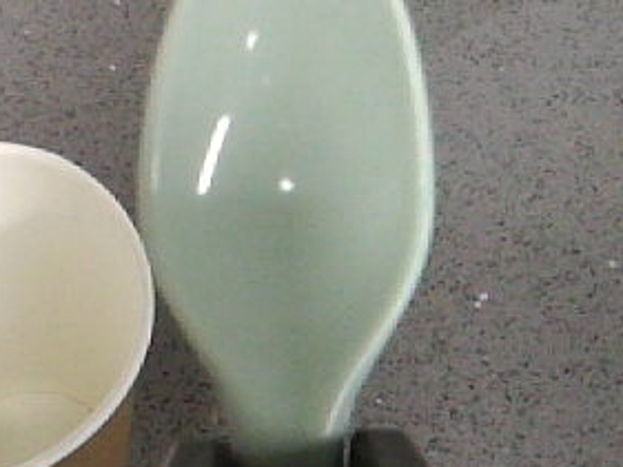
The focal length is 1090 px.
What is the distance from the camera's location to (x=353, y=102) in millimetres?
140

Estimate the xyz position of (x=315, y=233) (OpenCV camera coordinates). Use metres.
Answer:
(0.000, 0.000, 0.138)

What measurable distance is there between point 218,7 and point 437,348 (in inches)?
10.18

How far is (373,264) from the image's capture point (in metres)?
0.13

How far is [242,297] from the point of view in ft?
0.43

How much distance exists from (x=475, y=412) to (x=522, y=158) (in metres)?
0.11

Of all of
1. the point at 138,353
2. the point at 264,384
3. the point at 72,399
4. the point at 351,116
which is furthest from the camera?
the point at 72,399

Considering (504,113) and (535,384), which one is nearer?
(535,384)

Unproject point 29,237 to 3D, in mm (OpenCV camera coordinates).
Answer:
(-70, 1, 272)

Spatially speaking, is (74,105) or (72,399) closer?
(72,399)

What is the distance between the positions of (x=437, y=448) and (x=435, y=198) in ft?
0.33

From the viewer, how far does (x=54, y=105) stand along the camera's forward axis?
1.408 feet

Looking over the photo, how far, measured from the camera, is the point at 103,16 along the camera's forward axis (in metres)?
0.45

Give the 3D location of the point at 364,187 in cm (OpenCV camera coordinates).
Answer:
(0.7, -0.6, 13.8)

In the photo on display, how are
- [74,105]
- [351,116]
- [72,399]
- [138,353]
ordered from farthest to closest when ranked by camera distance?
[74,105], [72,399], [138,353], [351,116]

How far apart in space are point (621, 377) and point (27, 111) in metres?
0.24

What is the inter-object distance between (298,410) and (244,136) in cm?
4.4

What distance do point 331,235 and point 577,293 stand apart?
0.919 feet

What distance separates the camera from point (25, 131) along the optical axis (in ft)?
1.38

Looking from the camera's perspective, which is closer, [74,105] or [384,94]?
[384,94]

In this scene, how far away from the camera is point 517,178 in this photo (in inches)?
16.78

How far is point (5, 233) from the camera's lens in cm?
27.1

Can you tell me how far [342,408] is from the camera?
0.12 m
